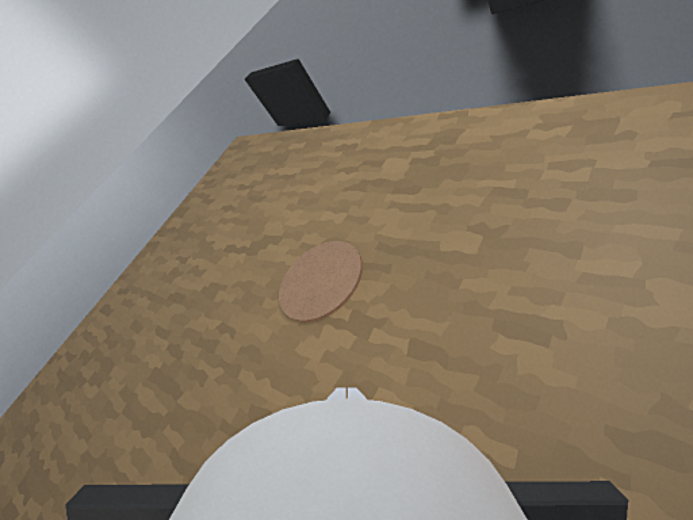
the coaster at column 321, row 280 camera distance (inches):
16
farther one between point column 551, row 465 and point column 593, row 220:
point column 593, row 220
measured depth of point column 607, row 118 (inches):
14
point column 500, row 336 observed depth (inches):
11
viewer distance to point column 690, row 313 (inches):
9
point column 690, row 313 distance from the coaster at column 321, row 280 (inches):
11
